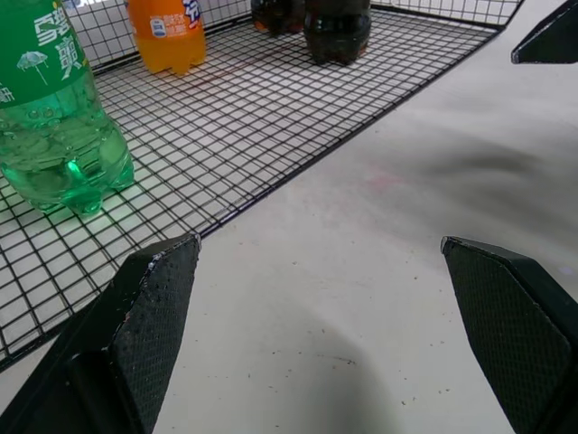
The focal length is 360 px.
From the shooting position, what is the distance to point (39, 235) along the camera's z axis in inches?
7.60

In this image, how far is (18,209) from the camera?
21.0cm

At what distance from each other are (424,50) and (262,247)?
0.281 metres

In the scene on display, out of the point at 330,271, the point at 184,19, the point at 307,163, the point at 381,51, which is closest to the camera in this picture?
the point at 330,271

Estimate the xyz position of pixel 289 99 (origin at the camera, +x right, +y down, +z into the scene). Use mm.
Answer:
(1, -94, 283)

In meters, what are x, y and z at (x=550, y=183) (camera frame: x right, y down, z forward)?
(0.144, -0.019, 0.192)

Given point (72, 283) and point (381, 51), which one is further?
point (381, 51)

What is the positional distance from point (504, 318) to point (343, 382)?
0.068 meters

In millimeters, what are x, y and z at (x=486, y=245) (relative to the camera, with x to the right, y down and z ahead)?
(49, 7, 88)

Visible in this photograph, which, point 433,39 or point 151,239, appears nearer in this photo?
point 151,239

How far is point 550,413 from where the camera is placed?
6.1 centimetres

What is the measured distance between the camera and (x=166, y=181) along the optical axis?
221 millimetres

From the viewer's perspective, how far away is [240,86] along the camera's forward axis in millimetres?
308

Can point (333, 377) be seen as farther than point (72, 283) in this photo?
No

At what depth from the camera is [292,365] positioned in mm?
131

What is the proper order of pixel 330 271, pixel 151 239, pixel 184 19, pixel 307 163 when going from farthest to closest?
pixel 184 19 > pixel 307 163 > pixel 151 239 > pixel 330 271

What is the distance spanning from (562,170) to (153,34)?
1.042 feet

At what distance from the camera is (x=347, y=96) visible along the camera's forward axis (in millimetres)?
281

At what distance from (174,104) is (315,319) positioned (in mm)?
228

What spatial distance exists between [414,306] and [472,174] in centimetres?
10.0

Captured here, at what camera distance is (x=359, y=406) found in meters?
0.119

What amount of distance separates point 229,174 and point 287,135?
53mm

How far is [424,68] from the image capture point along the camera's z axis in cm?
31.1
